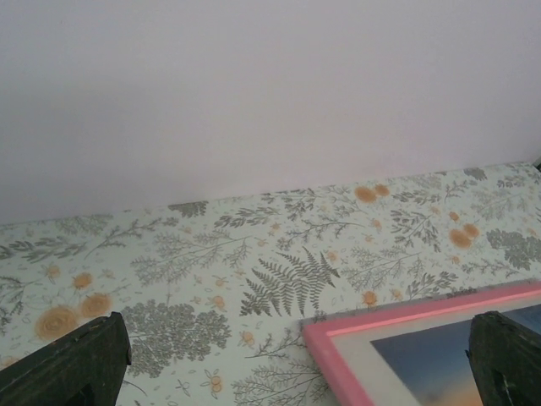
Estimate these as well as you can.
The picture puts the point at x=190, y=88 at a depth of 42.2cm.
The depth of the point at x=358, y=386 is 36.6cm.
Checking the point at x=283, y=229 against the point at x=100, y=159, the one with less depth is the point at x=100, y=159.
Between the point at x=188, y=199 and the point at x=18, y=323, the one closer to the camera is the point at x=18, y=323.
The distance from the camera to the point at x=540, y=43 comes out to 55.3cm.
The segment joining the point at x=358, y=386 and the point at x=100, y=159 has a length of 39.3cm.
